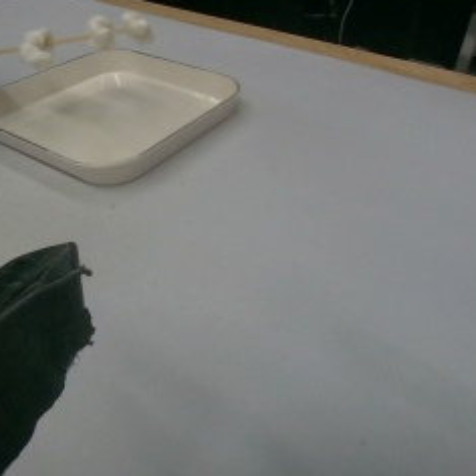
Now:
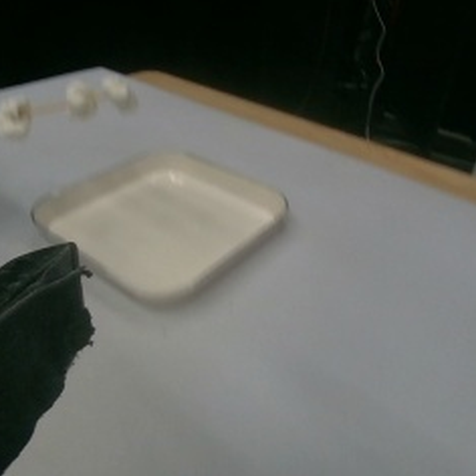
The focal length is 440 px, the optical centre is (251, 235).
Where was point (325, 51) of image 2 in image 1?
out of view
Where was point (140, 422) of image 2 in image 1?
[87, 277]
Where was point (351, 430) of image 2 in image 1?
[299, 270]
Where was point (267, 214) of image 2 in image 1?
[216, 99]
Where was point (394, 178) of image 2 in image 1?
[350, 66]
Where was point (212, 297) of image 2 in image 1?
[162, 172]
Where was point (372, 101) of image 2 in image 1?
[341, 30]
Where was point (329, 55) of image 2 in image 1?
out of view
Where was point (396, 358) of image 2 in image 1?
[346, 211]
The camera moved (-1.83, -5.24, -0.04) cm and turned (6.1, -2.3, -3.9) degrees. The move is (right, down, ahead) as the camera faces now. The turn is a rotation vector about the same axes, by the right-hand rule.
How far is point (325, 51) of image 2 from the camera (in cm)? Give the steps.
In image 1: out of view, so can't triangulate
Depth by eye ≈ 167.3 cm
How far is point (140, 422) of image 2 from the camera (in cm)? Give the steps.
In image 1: (87, 277)
Lens distortion: small
Corrected for the turn = (87, 277) rotated by (-6.1, 2.3, 3.9) degrees = (101, 313)
Shift in y = 313 − 422 = -109 px
Pixels from centre = 313 − 235 = 78 px
Depth = (focal length × move down − pixels from centre × move ahead) ÷ shift = (440 × (-5.24) − 78 × (-0.04)) ÷ (-109) = (-2305.6 − (-3.12)) ÷ (-109) = -2302.48 ÷ (-109) = 21.1 cm
